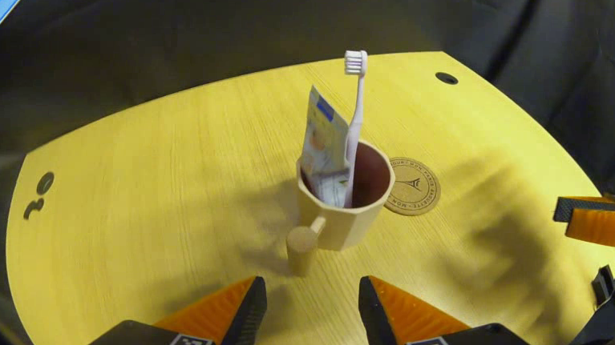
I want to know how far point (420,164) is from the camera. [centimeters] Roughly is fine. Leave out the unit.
33
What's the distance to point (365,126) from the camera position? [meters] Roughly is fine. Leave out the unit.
0.37
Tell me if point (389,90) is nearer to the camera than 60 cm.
yep
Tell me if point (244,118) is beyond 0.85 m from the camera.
nope
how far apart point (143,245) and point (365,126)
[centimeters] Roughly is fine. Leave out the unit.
35
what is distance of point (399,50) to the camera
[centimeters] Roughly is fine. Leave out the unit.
52
